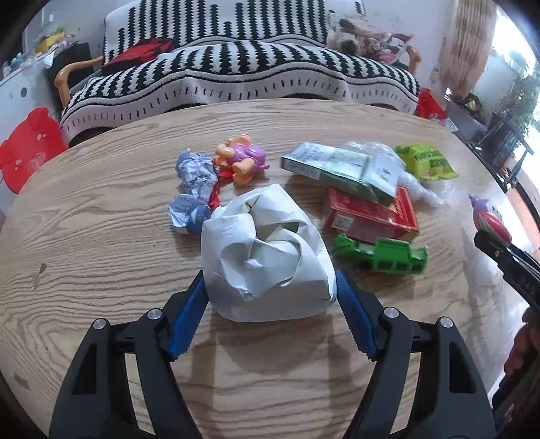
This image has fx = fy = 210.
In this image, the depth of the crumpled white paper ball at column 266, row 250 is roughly 8.5 cm.
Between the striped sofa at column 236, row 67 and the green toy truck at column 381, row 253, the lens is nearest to the green toy truck.
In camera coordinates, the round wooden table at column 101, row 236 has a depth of 15.8 cm.
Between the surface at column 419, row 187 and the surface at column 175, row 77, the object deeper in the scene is the surface at column 175, row 77.
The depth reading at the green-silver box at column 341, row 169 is 16.9 cm.
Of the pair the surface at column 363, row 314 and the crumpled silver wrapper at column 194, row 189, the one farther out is the crumpled silver wrapper at column 194, row 189.
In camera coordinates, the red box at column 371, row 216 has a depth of 15.3 cm.
